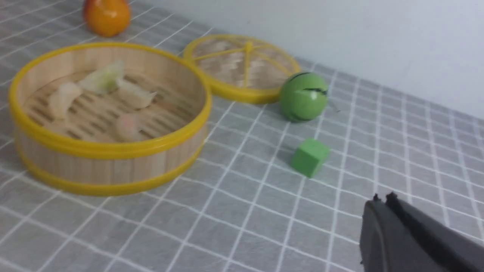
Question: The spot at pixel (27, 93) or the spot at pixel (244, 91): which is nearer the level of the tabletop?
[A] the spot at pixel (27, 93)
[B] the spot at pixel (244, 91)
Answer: B

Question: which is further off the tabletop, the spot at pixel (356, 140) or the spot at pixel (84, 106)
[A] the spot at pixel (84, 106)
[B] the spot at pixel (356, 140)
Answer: A

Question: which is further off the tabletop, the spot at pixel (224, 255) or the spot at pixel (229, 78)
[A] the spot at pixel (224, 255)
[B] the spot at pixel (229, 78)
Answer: B

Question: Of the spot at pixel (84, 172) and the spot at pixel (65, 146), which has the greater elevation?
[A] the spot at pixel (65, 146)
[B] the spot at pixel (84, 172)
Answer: A

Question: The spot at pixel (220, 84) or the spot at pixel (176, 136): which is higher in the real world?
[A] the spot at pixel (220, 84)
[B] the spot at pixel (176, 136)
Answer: B

